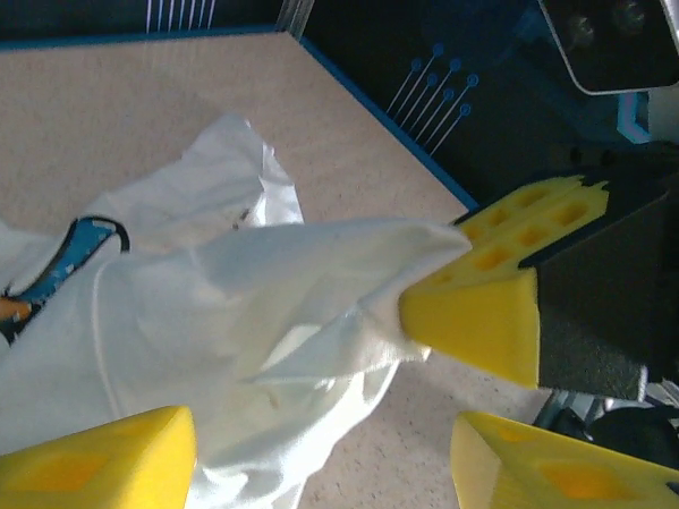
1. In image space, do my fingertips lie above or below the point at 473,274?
Below
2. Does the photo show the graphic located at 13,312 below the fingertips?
No
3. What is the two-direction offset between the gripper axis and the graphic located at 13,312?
21.4 centimetres to the left, 8.9 centimetres down
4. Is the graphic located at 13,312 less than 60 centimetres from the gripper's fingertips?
Yes
